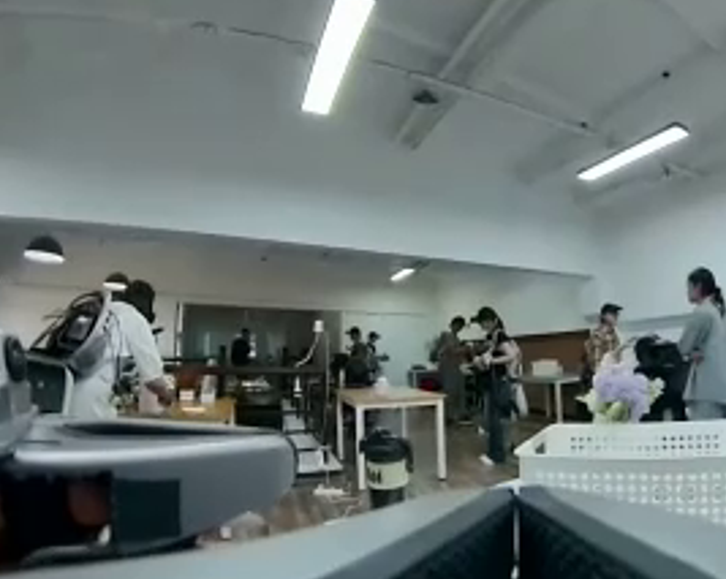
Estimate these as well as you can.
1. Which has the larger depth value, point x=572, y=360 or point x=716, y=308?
Point x=572, y=360.
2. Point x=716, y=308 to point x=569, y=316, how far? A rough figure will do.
~4.2 meters.
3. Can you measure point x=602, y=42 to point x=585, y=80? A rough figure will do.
~0.5 meters.
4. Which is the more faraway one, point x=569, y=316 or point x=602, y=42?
Point x=569, y=316.
